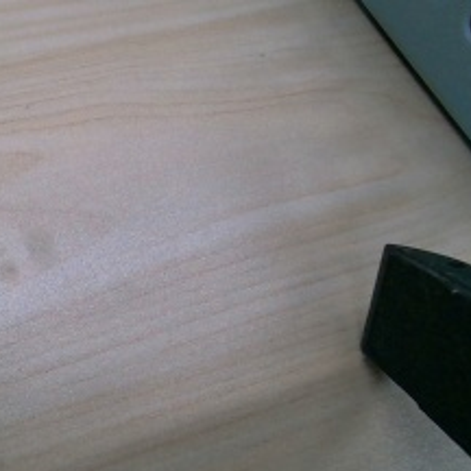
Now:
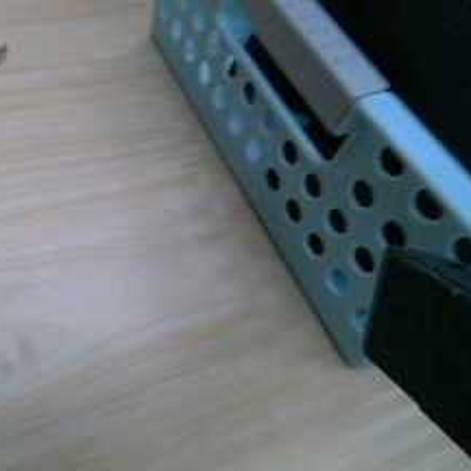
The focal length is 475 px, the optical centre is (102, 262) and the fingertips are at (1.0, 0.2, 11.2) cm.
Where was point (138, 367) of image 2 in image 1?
[218, 275]
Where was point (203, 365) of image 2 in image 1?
[326, 274]
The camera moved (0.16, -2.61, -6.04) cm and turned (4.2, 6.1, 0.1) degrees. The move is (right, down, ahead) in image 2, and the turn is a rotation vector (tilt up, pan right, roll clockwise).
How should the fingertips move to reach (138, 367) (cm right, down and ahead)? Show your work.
In image 1: (218, 275)
Lens distortion: small
With the camera's turn undone = (218, 275) rotated by (-4.2, -6.1, -0.1) degrees = (166, 309)
Disparity in y = 309 - 367 = -58 px
Pixels from centre = 309 - 262 = 47 px
Depth = (focal length · move down - pixels from centre · move ahead) / disparity = (475 · (-2.61) - 47 · (-6.04)) / (-58) = (-1239.75 - (-283.88)) / (-58) = -955.87 / (-58) = 16.5 cm
Right of the camera = (x - centre x) · depth / focal length = (138 - 102) · 16.5 / 475 = 1.3 cm
Down from the camera = (y - centre y) · depth / focal length = (367 - 262) · 16.5 / 475 = 3.6 cm
From the fingertips = (right, down, depth) - fingertips = (1.3, 3.6, 16.5) - (1.0, 0.2, 11.2) = (0.3, 3.4, 5.3) cm
Would the fingertips close on that exact spot? no
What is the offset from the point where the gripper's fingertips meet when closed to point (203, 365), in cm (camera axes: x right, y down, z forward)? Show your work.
In image 1: (326, 274)
Lens distortion: small
With the camera's turn undone = (326, 274) rotated by (-4.2, -6.1, -0.1) degrees = (268, 307)
Disparity in x = 268 - 203 = 65 px
Pixels from centre = 268 - 102 = 166 px
Depth = (focal length · move right - pixels from centre · move ahead) / disparity = (475 · 0.16 - 166 · (-6.04)) / 65 = (76 - (-1002.64)) / 65 = 1078.64 / 65 = 16.6 cm
Right of the camera = (x - centre x) · depth / focal length = (203 - 102) · 16.6 / 475 = 3.5 cm
Down from the camera = (y - centre y) · depth / focal length = (365 - 262) · 16.6 / 475 = 3.6 cm
From the fingertips = (right, down, depth) - fingertips = (3.5, 3.6, 16.6) - (1.0, 0.2, 11.2) = (2.5, 3.4, 5.4) cm
Would the fingertips close on that exact spot? no
